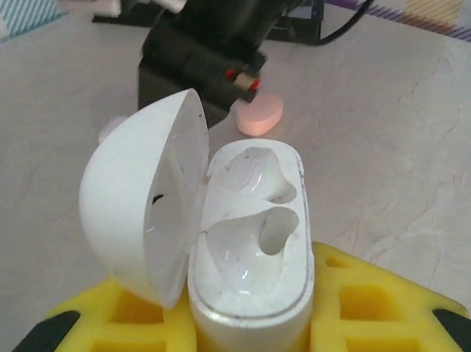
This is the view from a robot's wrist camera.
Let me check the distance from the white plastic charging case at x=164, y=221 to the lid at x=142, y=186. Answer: approx 0.009m
